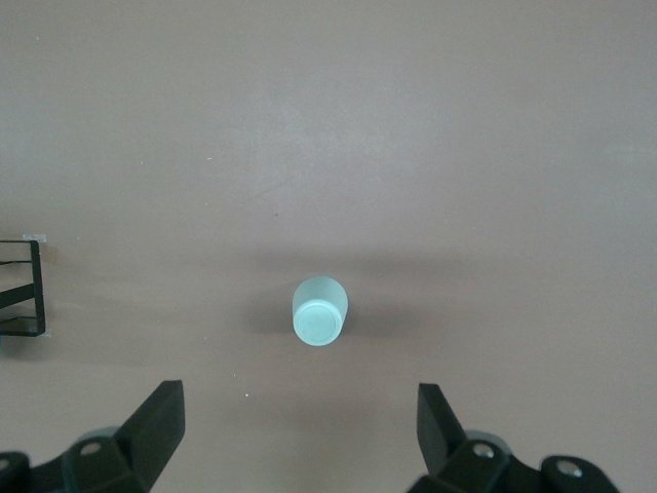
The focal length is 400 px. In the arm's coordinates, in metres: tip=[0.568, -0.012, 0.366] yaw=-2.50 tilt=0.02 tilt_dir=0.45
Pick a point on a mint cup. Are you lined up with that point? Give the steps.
Mint cup: at (320, 303)
Where the gripper would land: (325, 262)
Error right in the image ≈ -0.004 m
Error up in the image ≈ -0.034 m
Image right, in the arm's axes = (cos(yaw), sin(yaw)) = (cos(-2.50), sin(-2.50)) = (-0.801, -0.598)
Image up, in the arm's axes = (-sin(yaw), cos(yaw)) = (0.598, -0.801)
Move = error right · image right + error up · image up = -0.004 · (-0.801, -0.598) + (-0.034) · (0.598, -0.801) = (-0.017, 0.030) m
Target = tip + move = (0.568, -0.012) + (-0.017, 0.030) = (0.551, 0.018) m
Distance to move = √((-0.017)² + 0.030²) = 0.034 m
Lined up (within 0.02 m)? 0.034 ≥ 0.02, so no
